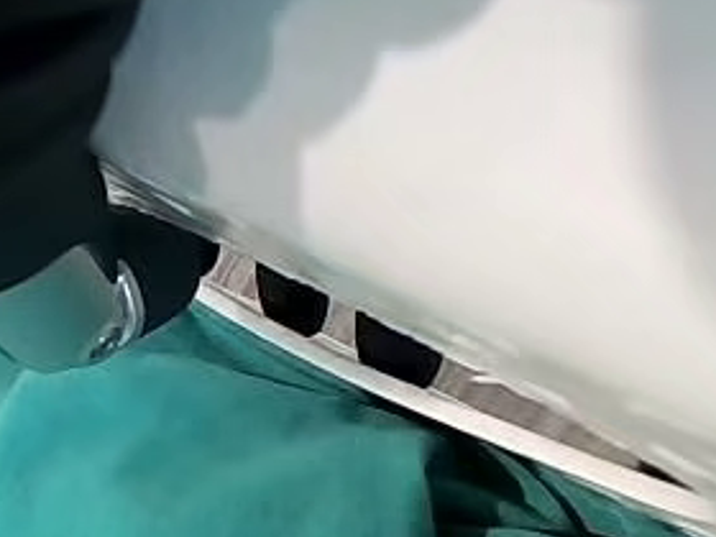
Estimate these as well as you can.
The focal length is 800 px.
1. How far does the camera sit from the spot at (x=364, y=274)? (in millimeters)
Around 73 millimeters.
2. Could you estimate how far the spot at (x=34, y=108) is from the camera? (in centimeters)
The spot at (x=34, y=108) sits about 7.1 centimeters away.
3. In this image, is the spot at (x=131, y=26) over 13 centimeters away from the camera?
No
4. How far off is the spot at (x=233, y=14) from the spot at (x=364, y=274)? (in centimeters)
roughly 2.6 centimeters
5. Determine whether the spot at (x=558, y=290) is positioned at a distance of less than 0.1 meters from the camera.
Yes
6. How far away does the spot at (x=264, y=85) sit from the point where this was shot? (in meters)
0.074 meters.
